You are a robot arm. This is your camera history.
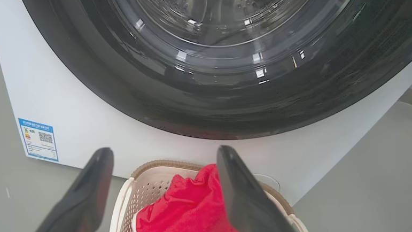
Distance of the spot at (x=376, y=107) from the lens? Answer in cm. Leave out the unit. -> 41.6
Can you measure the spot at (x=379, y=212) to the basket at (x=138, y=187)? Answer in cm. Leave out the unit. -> 76.7
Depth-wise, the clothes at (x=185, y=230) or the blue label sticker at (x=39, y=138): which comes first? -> clothes
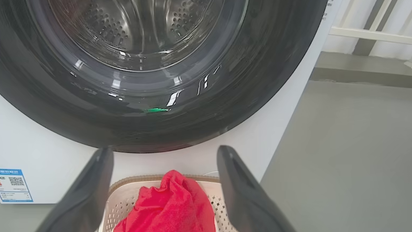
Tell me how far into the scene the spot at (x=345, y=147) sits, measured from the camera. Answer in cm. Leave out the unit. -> 113.5
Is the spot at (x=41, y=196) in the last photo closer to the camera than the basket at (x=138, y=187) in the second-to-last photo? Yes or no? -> No.
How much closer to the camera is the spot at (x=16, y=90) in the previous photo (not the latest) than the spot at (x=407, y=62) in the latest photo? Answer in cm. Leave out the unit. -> 130.9
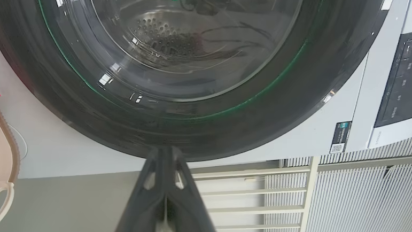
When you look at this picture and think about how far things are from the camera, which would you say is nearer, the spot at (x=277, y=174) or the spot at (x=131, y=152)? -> spot at (x=131, y=152)
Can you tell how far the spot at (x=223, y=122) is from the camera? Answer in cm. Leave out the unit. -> 43.6
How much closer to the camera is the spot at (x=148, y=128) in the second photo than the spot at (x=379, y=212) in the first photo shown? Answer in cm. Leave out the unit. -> 37.7
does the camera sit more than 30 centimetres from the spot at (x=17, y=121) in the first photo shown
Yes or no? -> Yes.
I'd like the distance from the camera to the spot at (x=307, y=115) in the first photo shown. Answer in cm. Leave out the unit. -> 39.6
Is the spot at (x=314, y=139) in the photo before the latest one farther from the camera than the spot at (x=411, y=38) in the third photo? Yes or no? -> Yes.
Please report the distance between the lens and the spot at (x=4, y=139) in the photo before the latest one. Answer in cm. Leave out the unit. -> 43.7
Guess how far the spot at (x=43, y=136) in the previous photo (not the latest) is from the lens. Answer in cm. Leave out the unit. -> 45.1
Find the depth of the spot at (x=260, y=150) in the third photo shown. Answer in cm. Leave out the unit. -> 47.7
